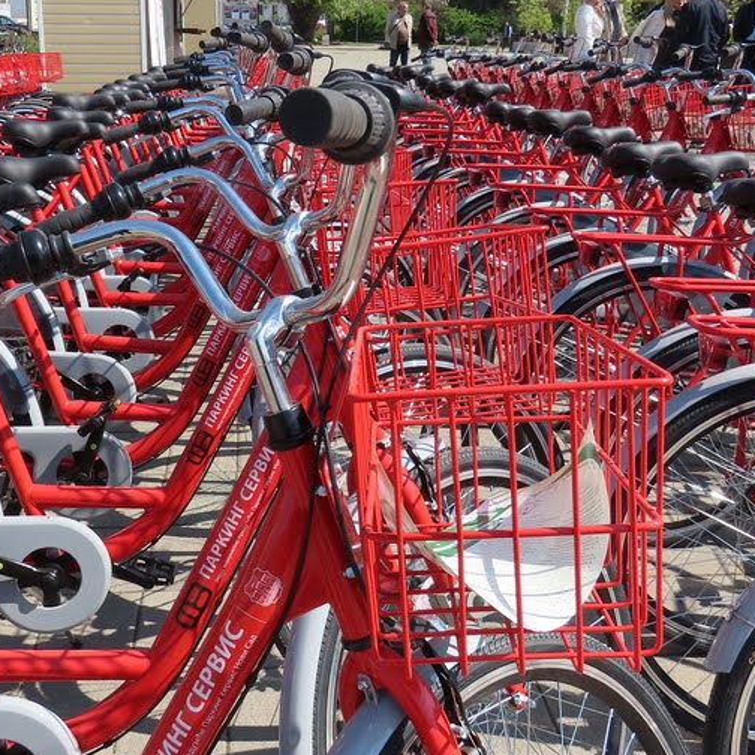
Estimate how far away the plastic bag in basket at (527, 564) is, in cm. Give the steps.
Endpoints: (421, 550), (594, 432)
Real size ≈ 26.0 cm
Apparent size = √((594 - 421)² + (550 - 432)²) = 209 px
Focal length ≈ 990 px
Distance = focal length × real size / apparent size = 990 × 26.0 / 209 = 123.2 cm
